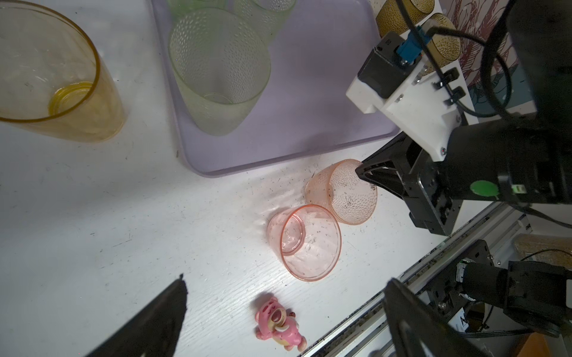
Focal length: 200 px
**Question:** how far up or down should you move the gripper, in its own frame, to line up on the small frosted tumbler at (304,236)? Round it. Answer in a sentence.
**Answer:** The TCP, moving up or down in the tool frame to center on the small frosted tumbler at (304,236), needs to go 11 cm down.

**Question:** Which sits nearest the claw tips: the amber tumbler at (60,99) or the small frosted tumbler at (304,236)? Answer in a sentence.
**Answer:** When the amber tumbler at (60,99) and the small frosted tumbler at (304,236) are compared by distance to the fingertips, the closer is the small frosted tumbler.

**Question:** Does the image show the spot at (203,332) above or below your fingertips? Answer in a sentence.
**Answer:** In the image, the spot at (203,332) is below the fingertips.

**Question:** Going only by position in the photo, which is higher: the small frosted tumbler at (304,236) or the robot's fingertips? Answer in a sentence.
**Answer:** The small frosted tumbler at (304,236) is higher in the photo.

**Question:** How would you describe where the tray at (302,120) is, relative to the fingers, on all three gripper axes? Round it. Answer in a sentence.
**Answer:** The gripper-frame move from the fingertips to the tray at (302,120) is 3 cm to the right, 2 cm up and 25 cm forward.

